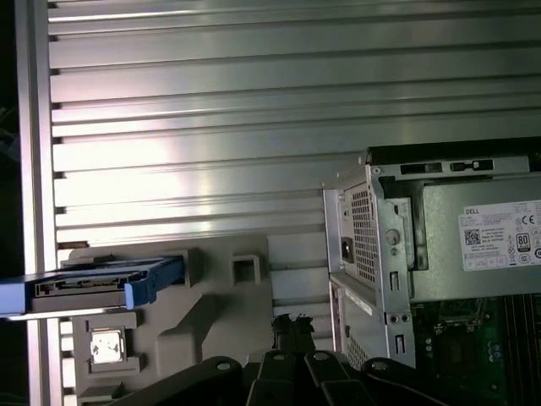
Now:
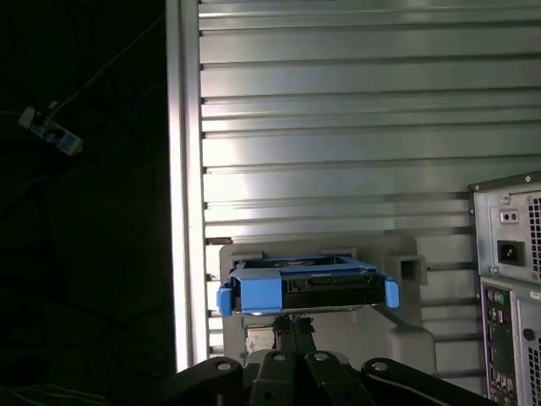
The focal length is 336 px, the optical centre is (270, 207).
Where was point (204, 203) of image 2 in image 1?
[56, 208]
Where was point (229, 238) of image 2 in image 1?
[85, 242]
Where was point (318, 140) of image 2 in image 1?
[169, 142]
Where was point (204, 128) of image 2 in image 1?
[55, 134]
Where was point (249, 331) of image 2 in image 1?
[94, 334]
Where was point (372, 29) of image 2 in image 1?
[224, 28]
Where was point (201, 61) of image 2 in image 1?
[51, 66]
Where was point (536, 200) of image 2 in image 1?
[353, 196]
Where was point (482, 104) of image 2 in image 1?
[335, 100]
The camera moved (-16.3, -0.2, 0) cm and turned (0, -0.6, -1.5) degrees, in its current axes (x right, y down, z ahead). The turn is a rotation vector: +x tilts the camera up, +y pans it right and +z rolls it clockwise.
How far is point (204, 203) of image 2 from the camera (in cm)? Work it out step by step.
Same point in image 1: (56, 208)
Lens distortion: small
With the camera's turn undone = (56, 208) rotated by (0, 0.6, 1.5) degrees = (61, 202)
Parallax in x = 61 − 204 = -143 px
Pixels from centre = 61 − 270 = -209 px
Depth = (focal length × move right − pixels from centre × move ahead) ÷ parallax = (336 × (-16.3) − (-209) × 0) ÷ (-143) = (-5476.8 − 0) ÷ (-143) = -5476.8 ÷ (-143) = 38.3 cm
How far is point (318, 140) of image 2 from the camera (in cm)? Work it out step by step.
Same point in image 1: (169, 142)
Lens distortion: small
With the camera's turn undone = (169, 142) rotated by (0, 0.6, 1.5) degrees = (175, 140)
Parallax in x = 175 − 318 = -143 px
Pixels from centre = 175 − 270 = -95 px
Depth = (focal length × move right − pixels from centre × move ahead) ÷ parallax = (336 × (-16.3) − (-95) × 0) ÷ (-143) = (-5476.8 − 0) ÷ (-143) = -5476.8 ÷ (-143) = 38.3 cm
